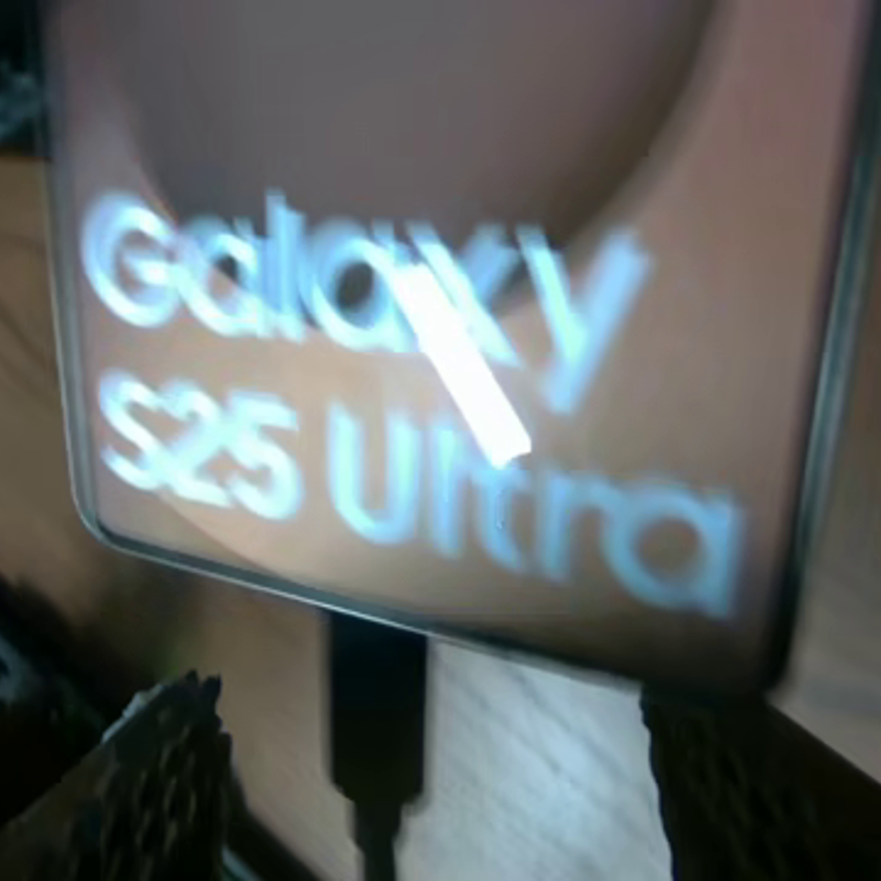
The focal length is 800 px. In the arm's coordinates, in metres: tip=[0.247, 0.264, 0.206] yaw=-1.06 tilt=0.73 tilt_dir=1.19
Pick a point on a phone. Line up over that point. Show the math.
Phone: at (458, 228)
Going straight down, the gripper lands at: (703, 597)
Gap right in the image ~ 0.022 m, after correcting for the viewing angle (in raw pixels, the point is left of the landing spot)
Gap up in the image ~ 0.047 m
Image right, in the arm's axes = (cos(yaw), sin(yaw)) = (cos(-1.06), sin(-1.06)) = (0.489, -0.872)
Image up, in the arm's axes = (-sin(yaw), cos(yaw)) = (0.872, 0.489)
Move = gap right * image right + gap up * image up = 0.022 * (0.489, -0.872) + 0.047 * (0.872, 0.489) = (0.052, 0.004) m
New position = tip + move = (0.247, 0.264) + (0.052, 0.004) = (0.299, 0.268) m
Distance to move = sqrt(0.052**2 + 0.004**2) = 0.052 m
Already lined up (within 0.02 m)? 0.052 >= 0.02, so no
